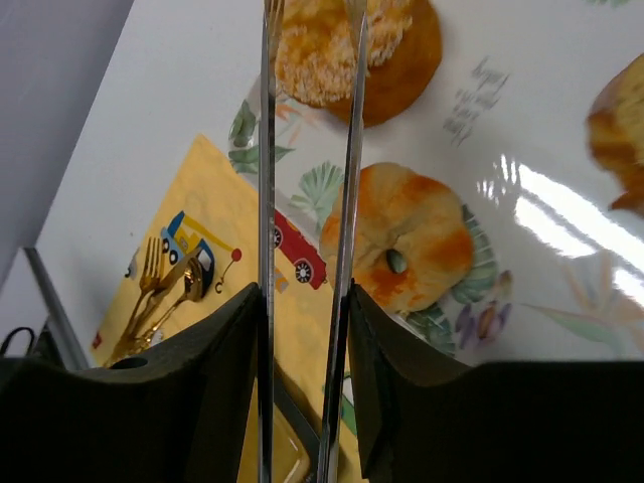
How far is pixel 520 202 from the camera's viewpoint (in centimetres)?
26.2

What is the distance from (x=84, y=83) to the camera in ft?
2.108

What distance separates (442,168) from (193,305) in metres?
0.311

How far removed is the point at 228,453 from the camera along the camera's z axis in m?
0.093

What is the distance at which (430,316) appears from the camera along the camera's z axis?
0.294m

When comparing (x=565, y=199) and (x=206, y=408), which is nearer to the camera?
(x=206, y=408)

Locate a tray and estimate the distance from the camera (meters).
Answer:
(523, 131), 0.263 meters

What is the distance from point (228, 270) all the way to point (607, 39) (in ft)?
1.194

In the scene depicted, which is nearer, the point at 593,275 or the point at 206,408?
the point at 206,408

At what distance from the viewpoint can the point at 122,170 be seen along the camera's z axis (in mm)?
571

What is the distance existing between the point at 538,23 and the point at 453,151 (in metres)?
0.098

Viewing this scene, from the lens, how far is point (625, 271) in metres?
0.228

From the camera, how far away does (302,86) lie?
0.937 ft

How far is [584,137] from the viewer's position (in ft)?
0.797

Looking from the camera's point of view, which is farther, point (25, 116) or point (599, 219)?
point (25, 116)

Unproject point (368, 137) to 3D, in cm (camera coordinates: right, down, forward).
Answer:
(3.9, -9.3, 33.3)

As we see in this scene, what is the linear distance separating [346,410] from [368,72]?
0.865 ft

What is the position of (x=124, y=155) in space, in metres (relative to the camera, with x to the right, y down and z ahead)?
(-0.289, -0.134, 0.571)
